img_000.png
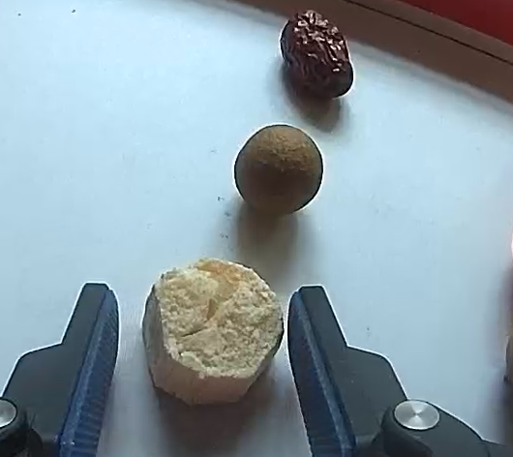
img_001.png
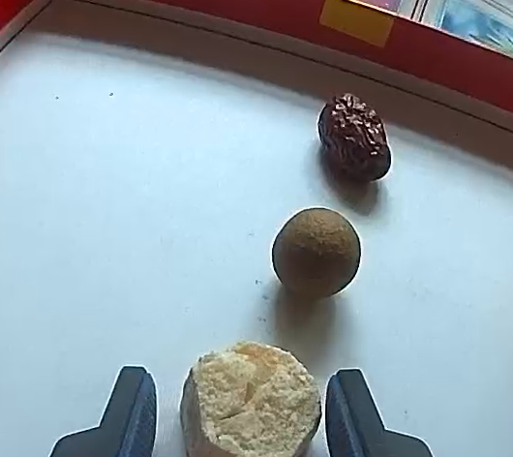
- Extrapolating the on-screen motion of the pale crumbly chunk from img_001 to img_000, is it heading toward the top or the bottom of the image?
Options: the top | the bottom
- the top
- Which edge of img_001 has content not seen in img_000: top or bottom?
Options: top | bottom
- top
